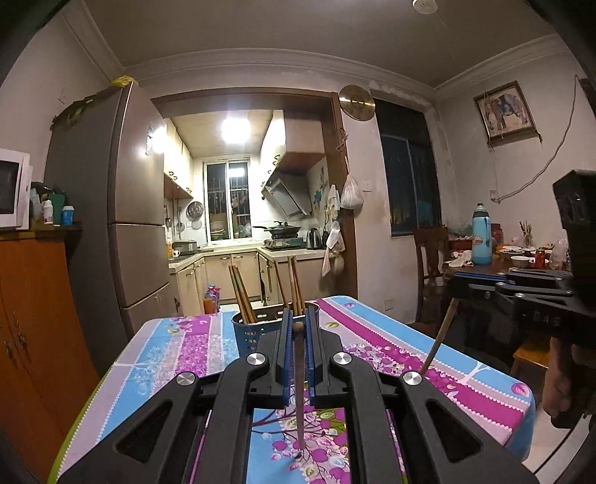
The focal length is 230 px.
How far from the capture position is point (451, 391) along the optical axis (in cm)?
27.0

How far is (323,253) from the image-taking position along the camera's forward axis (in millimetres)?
1926

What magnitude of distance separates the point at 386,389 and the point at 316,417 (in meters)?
0.297

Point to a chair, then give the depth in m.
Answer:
(432,268), 1.852 m

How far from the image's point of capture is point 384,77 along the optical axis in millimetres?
1635

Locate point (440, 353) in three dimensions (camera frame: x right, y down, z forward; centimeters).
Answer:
(31.0, 21.6, 39.2)

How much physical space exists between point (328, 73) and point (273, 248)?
6.032 feet

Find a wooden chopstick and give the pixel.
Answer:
(299,384)

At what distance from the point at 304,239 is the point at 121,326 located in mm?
1988

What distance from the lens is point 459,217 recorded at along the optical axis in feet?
6.503

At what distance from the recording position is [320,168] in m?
2.102

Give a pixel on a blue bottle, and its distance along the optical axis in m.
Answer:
(481, 238), 1.000 m

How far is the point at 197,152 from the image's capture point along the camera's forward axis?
10.012 ft

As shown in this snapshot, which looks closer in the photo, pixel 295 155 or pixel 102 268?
pixel 102 268

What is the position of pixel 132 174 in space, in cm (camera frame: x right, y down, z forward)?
(-75.5, -36.3, 80.8)

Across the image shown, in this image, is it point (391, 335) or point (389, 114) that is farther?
point (389, 114)

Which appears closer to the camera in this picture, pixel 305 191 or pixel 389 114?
pixel 389 114

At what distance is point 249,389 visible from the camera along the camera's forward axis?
0.222 ft

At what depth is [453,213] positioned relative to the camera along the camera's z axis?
6.655 ft

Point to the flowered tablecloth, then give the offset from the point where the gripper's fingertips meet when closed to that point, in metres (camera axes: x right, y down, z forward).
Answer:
[179, 350], offset (-0.300, 0.212, 0.363)

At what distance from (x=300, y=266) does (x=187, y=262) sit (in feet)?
3.617
